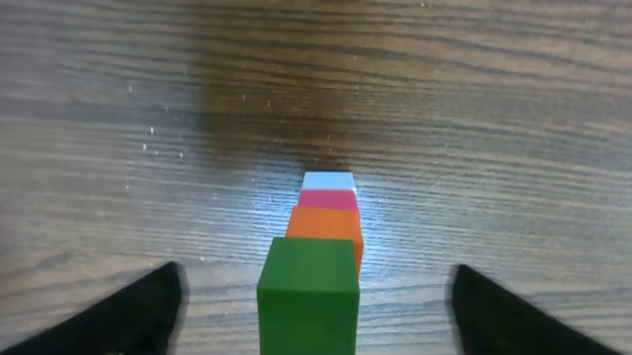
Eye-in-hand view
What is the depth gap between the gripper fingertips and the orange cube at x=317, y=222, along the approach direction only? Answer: About 2.2 cm along the axis.
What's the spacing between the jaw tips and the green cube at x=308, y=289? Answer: 1.7 cm, roughly.
